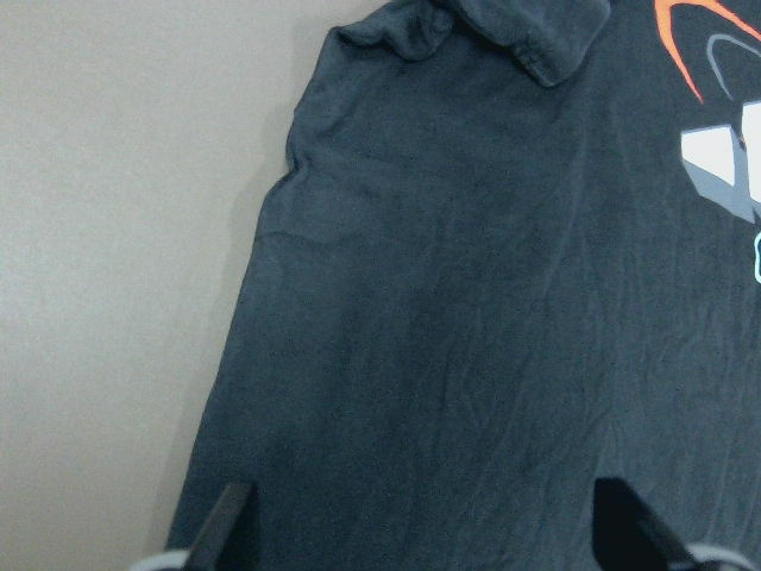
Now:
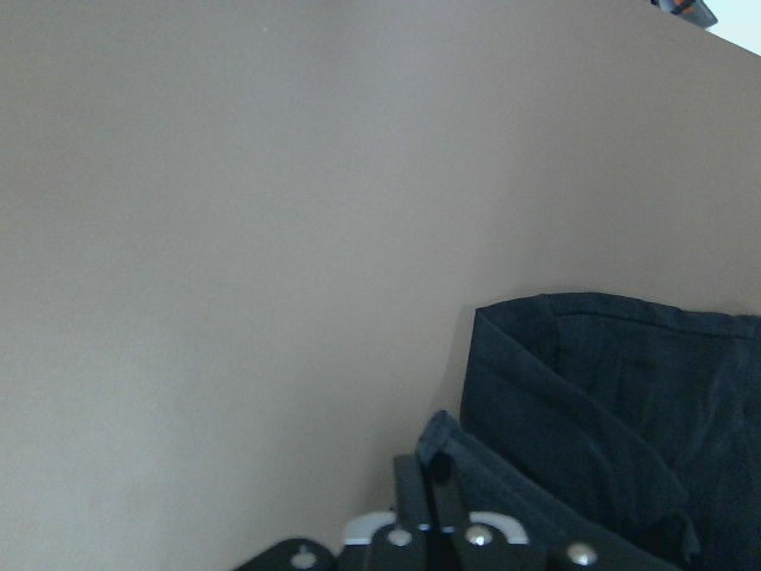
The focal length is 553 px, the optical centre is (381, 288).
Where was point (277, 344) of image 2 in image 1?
out of view
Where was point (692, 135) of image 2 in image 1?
out of view
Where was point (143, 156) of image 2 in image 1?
out of view
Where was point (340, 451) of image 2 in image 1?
out of view
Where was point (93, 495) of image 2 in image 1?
out of view
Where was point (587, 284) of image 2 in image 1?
out of view
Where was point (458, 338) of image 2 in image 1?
out of view
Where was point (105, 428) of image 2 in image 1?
out of view
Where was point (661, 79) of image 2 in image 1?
out of view
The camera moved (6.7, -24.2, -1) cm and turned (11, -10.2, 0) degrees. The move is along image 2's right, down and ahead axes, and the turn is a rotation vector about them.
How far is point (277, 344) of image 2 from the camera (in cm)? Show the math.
In image 1: out of view, so can't triangulate
Depth: about 29.7 cm
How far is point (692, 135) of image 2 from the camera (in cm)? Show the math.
In image 1: out of view, so can't triangulate
Depth: about 39.2 cm
